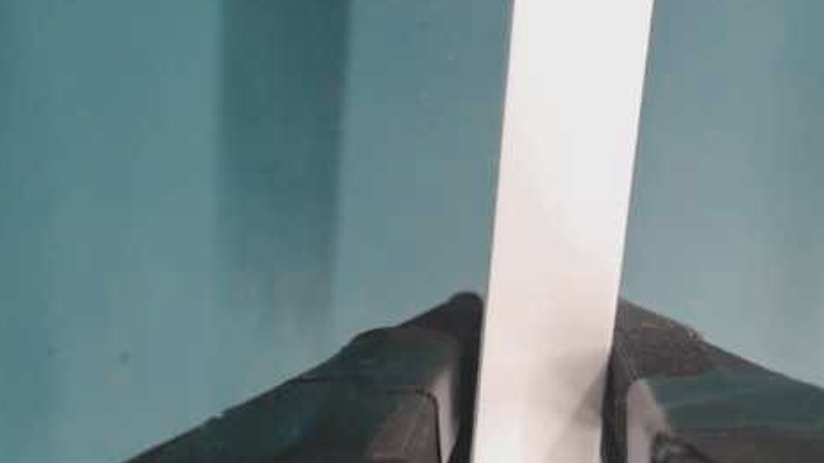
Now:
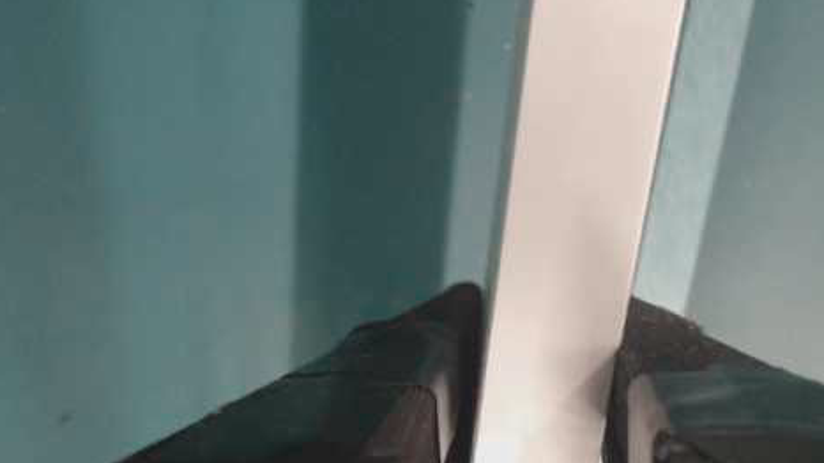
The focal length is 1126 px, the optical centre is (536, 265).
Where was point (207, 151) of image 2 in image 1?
[250, 151]
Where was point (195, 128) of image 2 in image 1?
[241, 134]
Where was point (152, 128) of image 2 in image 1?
[211, 135]
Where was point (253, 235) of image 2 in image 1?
[282, 215]
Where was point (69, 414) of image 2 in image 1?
[141, 365]
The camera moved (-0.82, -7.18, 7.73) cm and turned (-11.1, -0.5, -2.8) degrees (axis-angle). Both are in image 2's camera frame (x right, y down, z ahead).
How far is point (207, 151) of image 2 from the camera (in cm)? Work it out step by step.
Same point in image 1: (250, 151)
Lens distortion: small
Without the rotation = (250, 151) rotated by (11.1, 0.5, 2.8) degrees = (261, -91)
Parallax in y = -91 - 151 = -242 px
Pixels from centre = -91 - 265 = -356 px
Depth = (focal length * move down - pixels from centre * move ahead) / parallax = (1126 * (-7.18) - (-356) * 7.73) / (-242) = (-8084.68 - (-2751.88)) / (-242) = -5332.8 / (-242) = 22.0 cm
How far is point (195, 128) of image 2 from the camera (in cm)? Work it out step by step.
Same point in image 1: (241, 134)
Lens distortion: small
Without the rotation = (241, 134) rotated by (11.1, 0.5, 2.8) degrees = (251, -109)
Parallax in y = -109 - 128 = -237 px
Pixels from centre = -109 - 265 = -374 px
Depth = (focal length * move down - pixels from centre * move ahead) / parallax = (1126 * (-7.18) - (-374) * 7.73) / (-237) = (-8084.68 - (-2891.02)) / (-237) = -5193.66 / (-237) = 21.9 cm
